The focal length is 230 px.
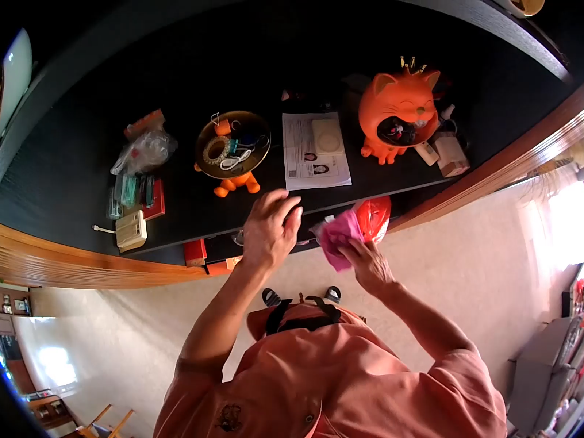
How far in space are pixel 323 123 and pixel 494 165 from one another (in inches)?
18.24

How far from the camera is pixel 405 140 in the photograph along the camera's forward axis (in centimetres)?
40.2

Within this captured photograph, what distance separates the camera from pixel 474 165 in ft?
1.430

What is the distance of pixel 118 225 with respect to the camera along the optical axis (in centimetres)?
46.5

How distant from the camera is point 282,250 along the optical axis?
35.7cm

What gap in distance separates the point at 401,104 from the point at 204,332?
1.706ft

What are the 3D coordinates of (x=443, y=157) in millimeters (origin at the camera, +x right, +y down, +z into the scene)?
(390, -160, 471)

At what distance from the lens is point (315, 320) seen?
40.8 centimetres

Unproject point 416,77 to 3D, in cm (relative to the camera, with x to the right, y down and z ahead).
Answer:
(21.6, -25.3, 29.5)

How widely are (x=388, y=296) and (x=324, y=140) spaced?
15.00 inches

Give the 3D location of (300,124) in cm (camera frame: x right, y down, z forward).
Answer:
(1.8, -24.1, 53.6)

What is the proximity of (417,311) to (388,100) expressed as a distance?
0.411 m

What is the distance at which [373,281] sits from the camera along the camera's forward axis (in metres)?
0.444

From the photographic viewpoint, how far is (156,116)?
48.2 cm

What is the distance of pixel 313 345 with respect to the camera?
0.332m

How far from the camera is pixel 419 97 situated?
30.8 centimetres

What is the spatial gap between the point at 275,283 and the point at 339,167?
3.508 feet
